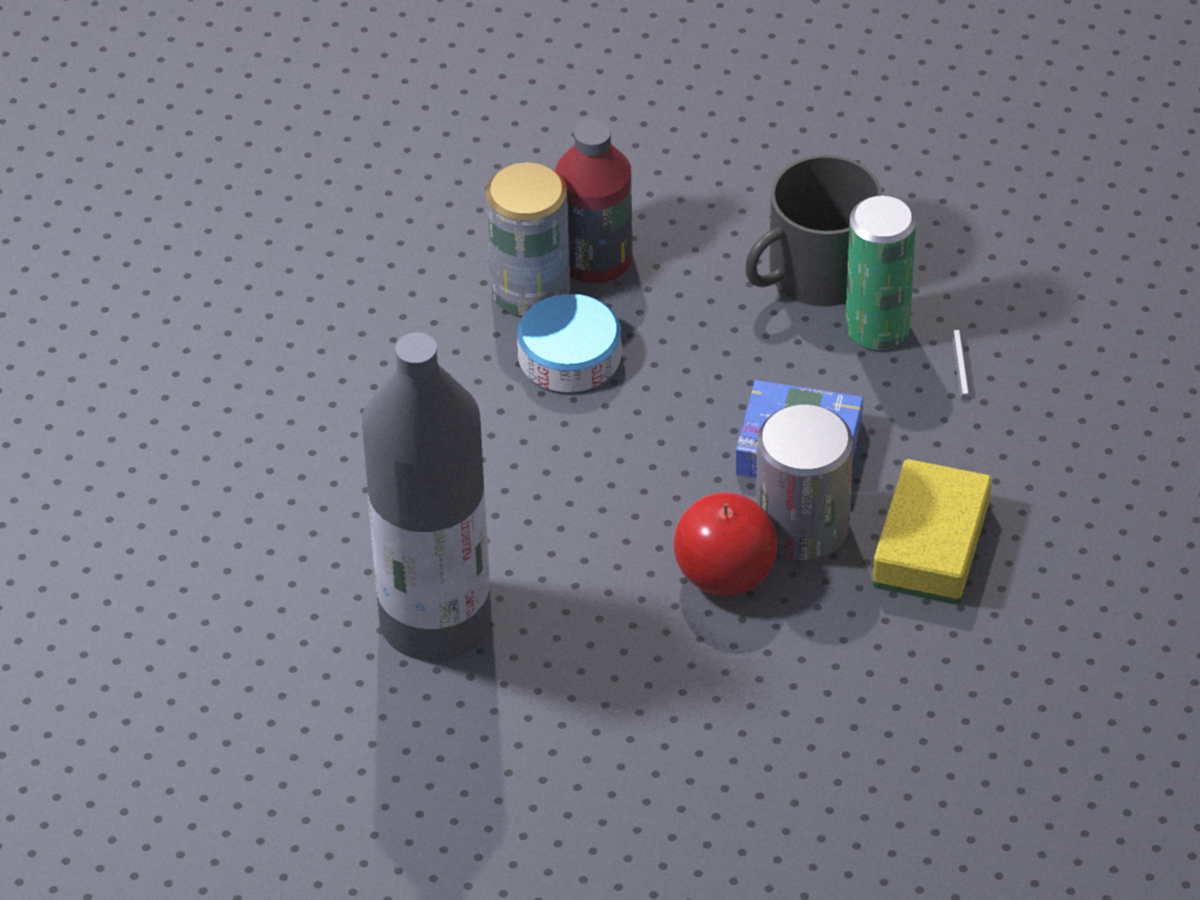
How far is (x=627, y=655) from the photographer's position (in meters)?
3.31

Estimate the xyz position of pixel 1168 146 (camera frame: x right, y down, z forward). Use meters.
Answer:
(0.488, -0.261, 3.670)

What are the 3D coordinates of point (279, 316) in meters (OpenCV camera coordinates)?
(-0.267, -0.111, 3.555)

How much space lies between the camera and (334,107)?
12.200 ft

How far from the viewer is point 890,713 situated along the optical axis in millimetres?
3270

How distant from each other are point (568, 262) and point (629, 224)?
0.201ft

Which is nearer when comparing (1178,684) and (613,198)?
(1178,684)

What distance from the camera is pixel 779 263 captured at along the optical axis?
3544 mm

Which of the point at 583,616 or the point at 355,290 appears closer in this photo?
the point at 583,616

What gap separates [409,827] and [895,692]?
0.39 meters

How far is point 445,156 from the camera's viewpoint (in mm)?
3676

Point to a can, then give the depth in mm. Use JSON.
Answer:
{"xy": [880, 272], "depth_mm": 3445}

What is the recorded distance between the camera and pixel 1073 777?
3227 mm

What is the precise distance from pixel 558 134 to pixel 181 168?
0.33 metres

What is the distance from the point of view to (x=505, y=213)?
346.3cm

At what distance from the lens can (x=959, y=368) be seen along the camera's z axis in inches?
137.60

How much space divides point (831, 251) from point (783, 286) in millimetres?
71

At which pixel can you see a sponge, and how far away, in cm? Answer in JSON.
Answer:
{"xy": [932, 531], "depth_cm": 334.3}
